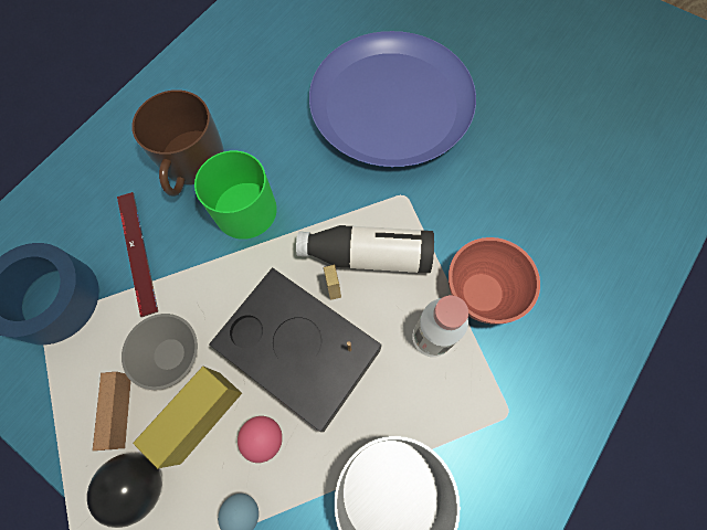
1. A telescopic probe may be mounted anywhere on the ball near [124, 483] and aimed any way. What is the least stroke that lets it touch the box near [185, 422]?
8 mm
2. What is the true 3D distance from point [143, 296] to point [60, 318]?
87 mm
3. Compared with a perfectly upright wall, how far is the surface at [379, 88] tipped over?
90°
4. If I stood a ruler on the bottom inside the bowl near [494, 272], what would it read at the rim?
51 mm
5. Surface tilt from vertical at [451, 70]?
54°
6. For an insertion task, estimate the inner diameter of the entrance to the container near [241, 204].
79 mm
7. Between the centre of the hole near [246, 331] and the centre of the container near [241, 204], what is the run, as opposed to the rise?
171 mm
